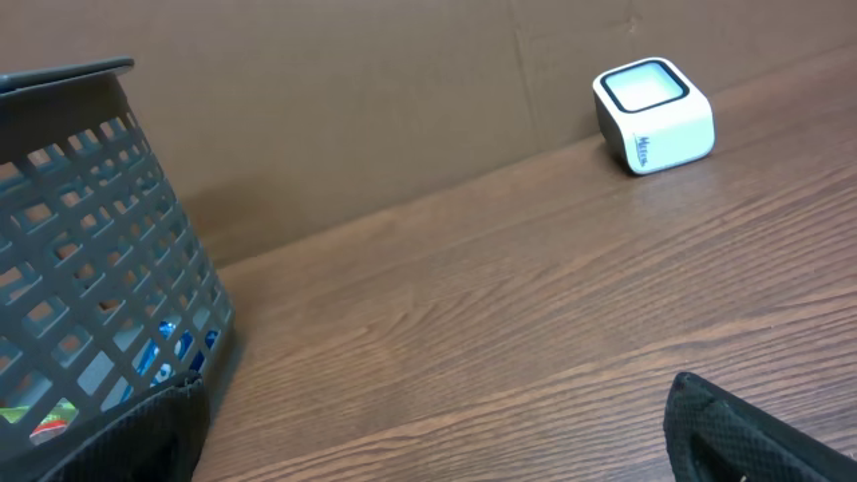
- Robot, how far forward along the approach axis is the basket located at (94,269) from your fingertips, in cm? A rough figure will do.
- 17cm
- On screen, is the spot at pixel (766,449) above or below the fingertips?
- below
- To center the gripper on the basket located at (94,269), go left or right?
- left
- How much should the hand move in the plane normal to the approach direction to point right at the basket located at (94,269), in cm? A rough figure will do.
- left: 22cm; down: 7cm
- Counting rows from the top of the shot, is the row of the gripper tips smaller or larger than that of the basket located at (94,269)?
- larger
